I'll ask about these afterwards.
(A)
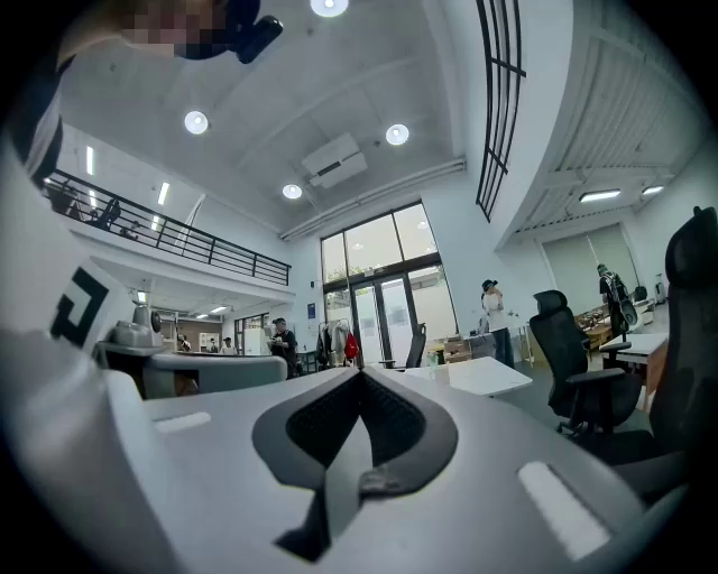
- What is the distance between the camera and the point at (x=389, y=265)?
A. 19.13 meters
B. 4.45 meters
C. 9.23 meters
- B
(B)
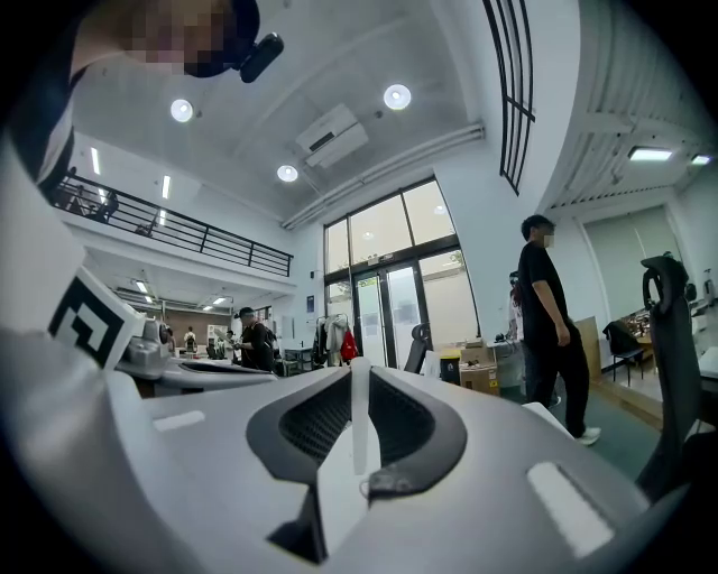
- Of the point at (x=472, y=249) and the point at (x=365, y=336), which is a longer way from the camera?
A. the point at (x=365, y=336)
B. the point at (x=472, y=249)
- A
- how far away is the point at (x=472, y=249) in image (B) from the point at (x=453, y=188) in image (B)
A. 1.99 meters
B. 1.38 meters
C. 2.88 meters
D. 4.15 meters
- B
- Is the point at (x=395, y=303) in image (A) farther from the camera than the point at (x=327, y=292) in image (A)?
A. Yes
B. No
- B
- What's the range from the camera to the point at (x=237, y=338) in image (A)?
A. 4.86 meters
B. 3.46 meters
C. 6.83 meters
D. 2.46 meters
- C
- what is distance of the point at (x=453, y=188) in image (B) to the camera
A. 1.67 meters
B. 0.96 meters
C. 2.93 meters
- C
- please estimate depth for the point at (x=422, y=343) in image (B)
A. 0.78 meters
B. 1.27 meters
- B
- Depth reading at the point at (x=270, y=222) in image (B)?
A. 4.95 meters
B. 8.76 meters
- A
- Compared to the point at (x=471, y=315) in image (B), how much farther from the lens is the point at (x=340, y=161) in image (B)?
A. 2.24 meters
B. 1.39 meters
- B
